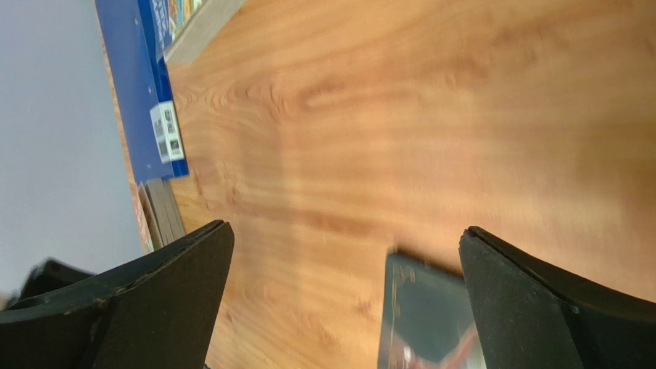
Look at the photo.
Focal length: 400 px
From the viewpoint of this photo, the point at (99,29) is 0.74 m away.
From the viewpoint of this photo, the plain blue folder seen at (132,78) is 0.58 m away.
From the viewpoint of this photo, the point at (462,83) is 0.20 m away.
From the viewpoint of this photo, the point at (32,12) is 0.69 m away.
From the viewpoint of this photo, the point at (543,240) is 0.18 m away.
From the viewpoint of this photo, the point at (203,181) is 0.48 m away.
